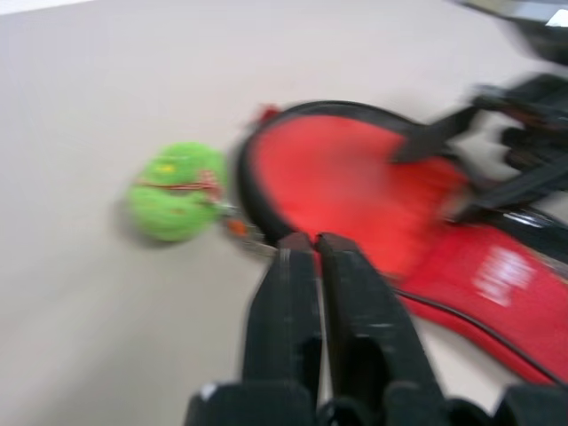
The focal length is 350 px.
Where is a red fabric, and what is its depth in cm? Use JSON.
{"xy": [326, 175], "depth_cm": 24.9}
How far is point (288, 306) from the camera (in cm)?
6.6
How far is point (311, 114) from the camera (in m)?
0.293
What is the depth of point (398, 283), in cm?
19.7
